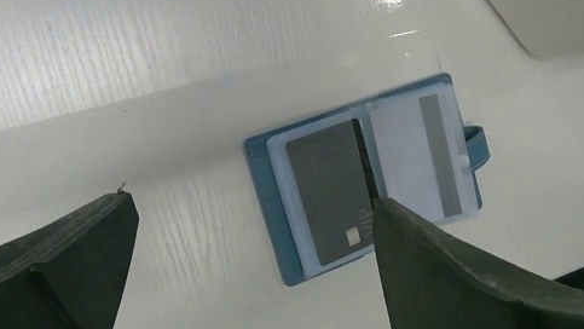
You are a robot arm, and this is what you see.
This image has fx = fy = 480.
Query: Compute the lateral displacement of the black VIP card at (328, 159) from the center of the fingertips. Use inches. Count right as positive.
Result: 1.7
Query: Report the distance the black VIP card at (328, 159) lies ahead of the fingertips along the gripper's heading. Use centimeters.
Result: 10.8
